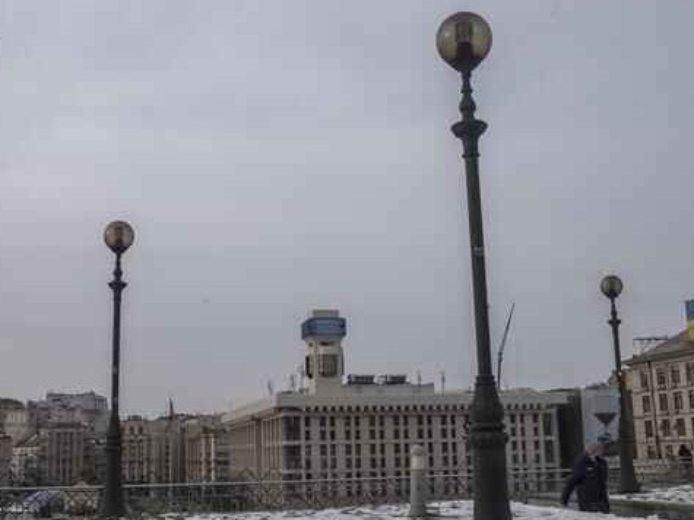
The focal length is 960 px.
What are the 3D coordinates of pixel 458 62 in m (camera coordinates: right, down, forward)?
(1.14, -2.06, 10.00)

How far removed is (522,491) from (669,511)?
880 cm

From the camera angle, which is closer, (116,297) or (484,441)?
(484,441)

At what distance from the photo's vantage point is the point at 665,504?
737 inches

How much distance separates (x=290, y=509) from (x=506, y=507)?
14.2 m

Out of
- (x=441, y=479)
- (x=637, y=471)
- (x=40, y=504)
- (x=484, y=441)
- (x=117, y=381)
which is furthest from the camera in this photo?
(x=637, y=471)

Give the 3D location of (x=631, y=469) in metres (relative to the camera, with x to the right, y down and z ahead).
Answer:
(6.85, 5.06, 24.09)

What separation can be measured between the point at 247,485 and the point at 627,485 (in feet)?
30.0

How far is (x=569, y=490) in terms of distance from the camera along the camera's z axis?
59.4 ft

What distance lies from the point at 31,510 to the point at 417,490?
1042cm

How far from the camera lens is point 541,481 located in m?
29.1

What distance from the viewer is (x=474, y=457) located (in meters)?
9.38

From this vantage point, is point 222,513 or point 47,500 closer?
point 222,513

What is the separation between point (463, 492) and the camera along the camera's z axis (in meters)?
30.9

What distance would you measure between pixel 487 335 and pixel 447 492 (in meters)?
23.3

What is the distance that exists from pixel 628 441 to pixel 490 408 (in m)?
16.4

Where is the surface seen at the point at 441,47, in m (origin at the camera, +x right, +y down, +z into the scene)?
(0.98, -2.21, 10.00)

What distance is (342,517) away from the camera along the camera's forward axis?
16.6m

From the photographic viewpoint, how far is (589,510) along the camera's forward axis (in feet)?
58.4

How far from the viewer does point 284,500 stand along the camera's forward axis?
77.8ft

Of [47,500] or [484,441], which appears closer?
[484,441]

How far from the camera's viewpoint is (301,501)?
23753 mm

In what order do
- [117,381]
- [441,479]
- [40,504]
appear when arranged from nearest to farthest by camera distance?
1. [117,381]
2. [40,504]
3. [441,479]
